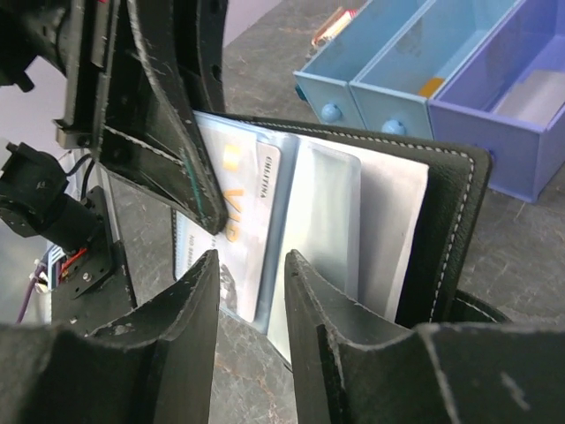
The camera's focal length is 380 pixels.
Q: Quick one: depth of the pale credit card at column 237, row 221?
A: 0.172 m.
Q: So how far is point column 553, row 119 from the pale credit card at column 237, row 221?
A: 0.195 m.
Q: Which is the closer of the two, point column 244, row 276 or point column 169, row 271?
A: Point column 244, row 276.
